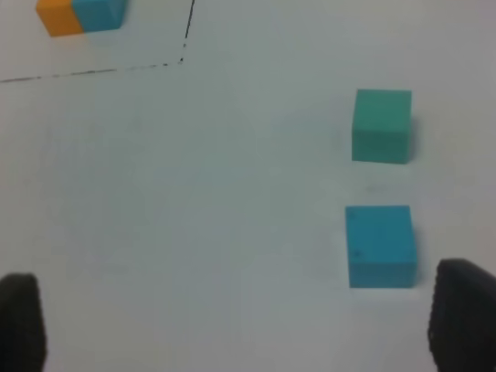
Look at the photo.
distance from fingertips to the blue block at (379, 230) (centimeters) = 24.3
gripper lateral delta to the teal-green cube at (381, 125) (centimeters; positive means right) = +12.0
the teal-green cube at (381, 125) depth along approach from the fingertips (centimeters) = 25.8
